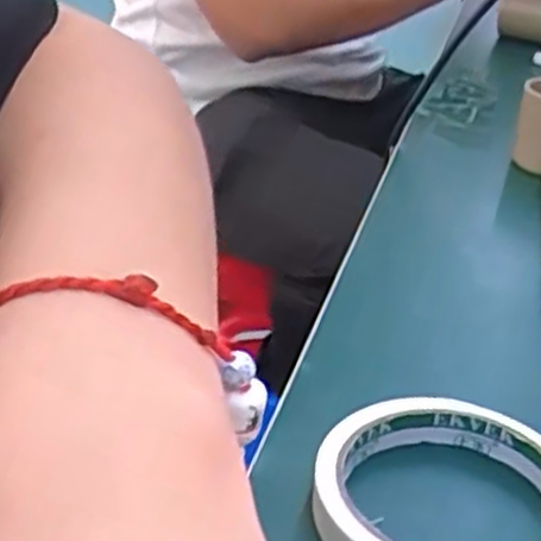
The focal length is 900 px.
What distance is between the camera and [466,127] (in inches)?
27.04

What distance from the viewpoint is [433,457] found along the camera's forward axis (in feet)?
1.12

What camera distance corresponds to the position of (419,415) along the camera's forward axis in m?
0.34

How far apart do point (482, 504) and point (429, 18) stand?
2.517 ft

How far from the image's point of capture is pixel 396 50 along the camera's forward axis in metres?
1.08

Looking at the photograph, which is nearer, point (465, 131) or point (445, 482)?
point (445, 482)

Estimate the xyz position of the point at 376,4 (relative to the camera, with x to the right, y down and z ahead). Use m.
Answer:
(0.096, -0.239, 0.829)

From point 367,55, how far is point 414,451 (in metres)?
0.73

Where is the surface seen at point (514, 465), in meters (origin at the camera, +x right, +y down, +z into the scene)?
(0.092, 0.074, 0.332)

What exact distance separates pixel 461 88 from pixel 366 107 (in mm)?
266

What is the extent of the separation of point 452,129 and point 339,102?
0.36 meters

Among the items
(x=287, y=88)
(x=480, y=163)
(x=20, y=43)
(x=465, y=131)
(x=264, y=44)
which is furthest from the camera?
(x=287, y=88)

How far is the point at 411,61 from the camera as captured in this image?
1.11 m

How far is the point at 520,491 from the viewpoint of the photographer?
0.33 m

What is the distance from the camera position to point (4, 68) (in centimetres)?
26.8

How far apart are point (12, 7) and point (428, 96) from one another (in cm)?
48.6

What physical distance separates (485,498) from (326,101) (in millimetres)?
731

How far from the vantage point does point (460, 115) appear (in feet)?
2.32

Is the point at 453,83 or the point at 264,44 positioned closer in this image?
the point at 453,83

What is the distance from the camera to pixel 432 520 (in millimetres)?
326

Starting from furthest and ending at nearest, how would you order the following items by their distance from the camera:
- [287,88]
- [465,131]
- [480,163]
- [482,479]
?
1. [287,88]
2. [465,131]
3. [480,163]
4. [482,479]

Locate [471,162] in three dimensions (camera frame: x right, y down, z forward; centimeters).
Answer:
(13.7, -7.4, 61.4)
